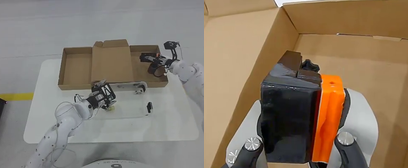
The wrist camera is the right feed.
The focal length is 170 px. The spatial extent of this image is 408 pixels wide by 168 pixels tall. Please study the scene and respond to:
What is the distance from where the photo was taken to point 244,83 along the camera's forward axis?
23.9 centimetres

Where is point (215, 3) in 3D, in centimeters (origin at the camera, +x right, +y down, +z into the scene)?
(-18.3, -15.9, 34.7)

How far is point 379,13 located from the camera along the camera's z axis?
22.1 cm

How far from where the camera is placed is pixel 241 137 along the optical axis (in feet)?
0.296

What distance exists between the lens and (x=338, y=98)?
9.6 centimetres

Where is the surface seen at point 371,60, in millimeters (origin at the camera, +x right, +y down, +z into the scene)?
(91, -31, 245)

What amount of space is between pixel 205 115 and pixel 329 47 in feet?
0.718

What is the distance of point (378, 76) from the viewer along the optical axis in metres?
0.232

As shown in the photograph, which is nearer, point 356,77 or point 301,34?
point 356,77

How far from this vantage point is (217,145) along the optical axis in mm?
212

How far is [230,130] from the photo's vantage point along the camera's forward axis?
0.221m

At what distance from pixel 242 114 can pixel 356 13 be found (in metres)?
0.210

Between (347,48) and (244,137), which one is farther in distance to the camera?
(347,48)

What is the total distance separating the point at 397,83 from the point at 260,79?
0.192m

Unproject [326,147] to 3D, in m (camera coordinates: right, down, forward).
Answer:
(0.012, 0.043, 0.105)

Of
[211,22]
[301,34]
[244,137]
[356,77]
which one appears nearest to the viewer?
[244,137]

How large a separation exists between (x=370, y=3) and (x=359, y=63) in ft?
0.259

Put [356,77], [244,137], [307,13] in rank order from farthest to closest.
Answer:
1. [307,13]
2. [356,77]
3. [244,137]

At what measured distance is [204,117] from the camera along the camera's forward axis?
0.811 feet

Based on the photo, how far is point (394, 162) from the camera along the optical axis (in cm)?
18.1

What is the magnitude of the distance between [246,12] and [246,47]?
8.6 centimetres

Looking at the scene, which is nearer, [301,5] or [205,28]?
[301,5]

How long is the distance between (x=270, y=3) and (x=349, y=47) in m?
0.143
